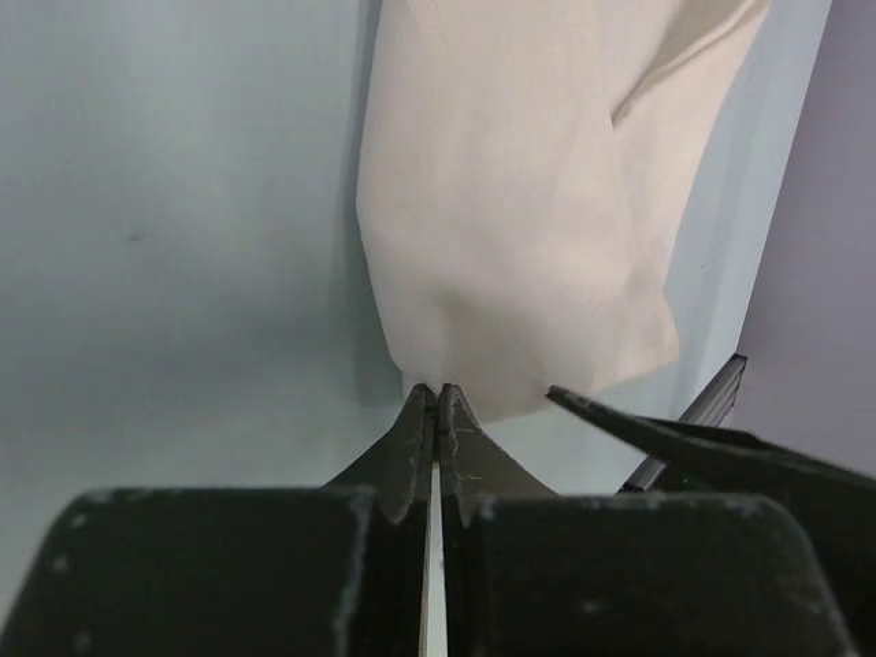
Input: Could you tell me how far to the left or right the napkin at pixel (535, 207) is from the fingers?
(1) 3.5 cm to the left (2) 3.5 cm to the right
Output: 2
Input: would 10 cm of forward travel leave the gripper short of the napkin at pixel (535, 207)
(1) Yes (2) No
Output: 2
